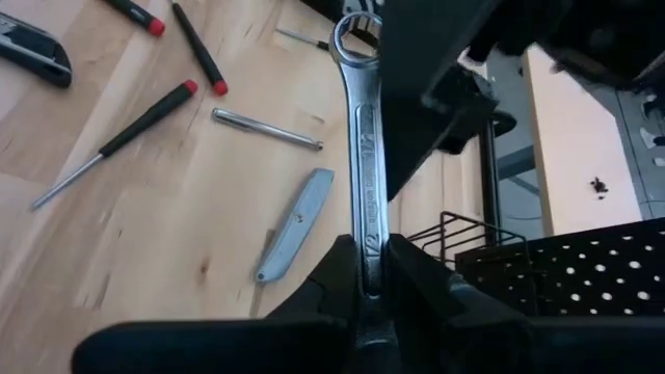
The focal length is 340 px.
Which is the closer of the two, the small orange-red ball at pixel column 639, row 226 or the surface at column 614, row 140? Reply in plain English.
I can't find the small orange-red ball in this picture.
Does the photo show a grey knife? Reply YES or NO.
YES.
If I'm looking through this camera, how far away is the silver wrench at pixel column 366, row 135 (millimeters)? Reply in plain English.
The silver wrench at pixel column 366, row 135 lies at roughly 112 mm from the camera.
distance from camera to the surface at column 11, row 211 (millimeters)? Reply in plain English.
From the viewpoint of this photo, the surface at column 11, row 211 is 240 mm away.
